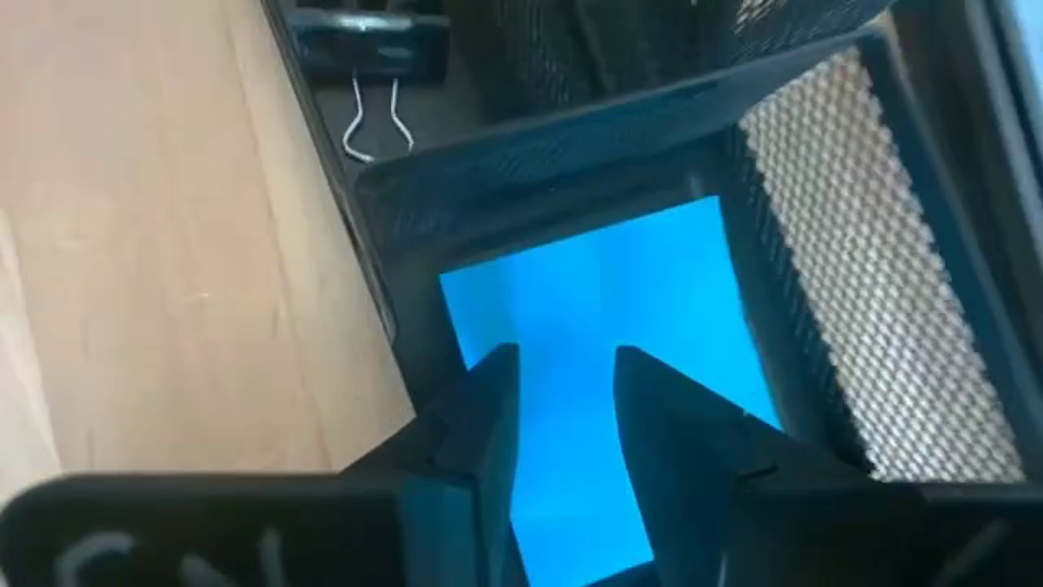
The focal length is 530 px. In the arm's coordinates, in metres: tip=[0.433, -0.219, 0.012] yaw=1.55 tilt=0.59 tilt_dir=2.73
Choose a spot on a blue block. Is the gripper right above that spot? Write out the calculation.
Blue block: pixel (603, 310)
Spot straight below the gripper: (561, 381)
Error right in the image ~ 0.010 m
Error up in the image ~ 0.015 m
Image right, in the arm's axes = (cos(yaw), sin(yaw)) = (cos(1.55), sin(1.55)) = (0.021, 1.000)
Image up, in the arm's axes = (-sin(yaw), cos(yaw)) = (-1.000, 0.021)
Move = error right * image right + error up * image up = 0.010 * (0.021, 1.000) + 0.015 * (-1.000, 0.021) = (-0.015, 0.010) m
New position = tip + move = (0.433, -0.219) + (-0.015, 0.010) = (0.418, -0.209) m
Distance to move = sqrt((-0.015)**2 + 0.010**2) = 0.018 m
Lined up (within 0.02 m)? 0.018 < 0.02, so yes
